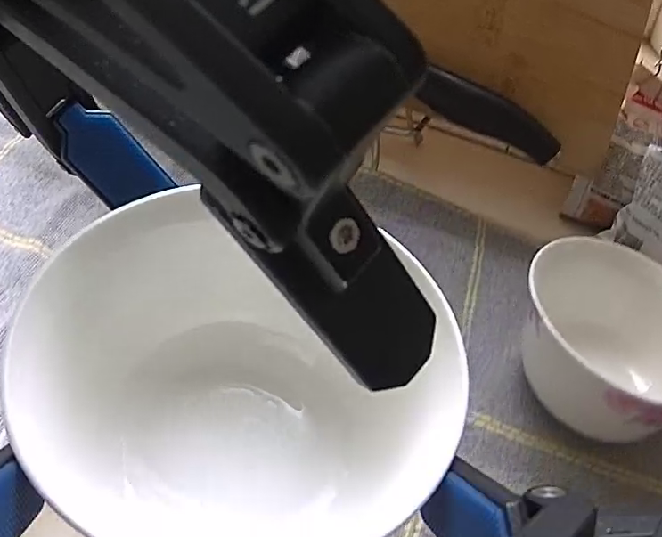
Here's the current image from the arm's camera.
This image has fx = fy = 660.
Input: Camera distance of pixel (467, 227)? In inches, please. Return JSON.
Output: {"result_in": 16.4}
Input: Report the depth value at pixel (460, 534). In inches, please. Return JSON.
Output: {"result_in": 4.5}
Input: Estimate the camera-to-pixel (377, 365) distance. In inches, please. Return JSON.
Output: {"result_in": 4.3}
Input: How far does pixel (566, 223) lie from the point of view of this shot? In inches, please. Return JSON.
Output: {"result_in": 17.9}
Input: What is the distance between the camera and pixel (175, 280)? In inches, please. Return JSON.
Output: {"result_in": 5.9}
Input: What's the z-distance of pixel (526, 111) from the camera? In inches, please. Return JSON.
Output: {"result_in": 15.3}
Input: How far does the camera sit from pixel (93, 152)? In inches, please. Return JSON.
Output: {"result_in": 6.9}
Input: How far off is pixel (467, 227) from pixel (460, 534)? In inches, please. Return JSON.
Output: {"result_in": 12.5}
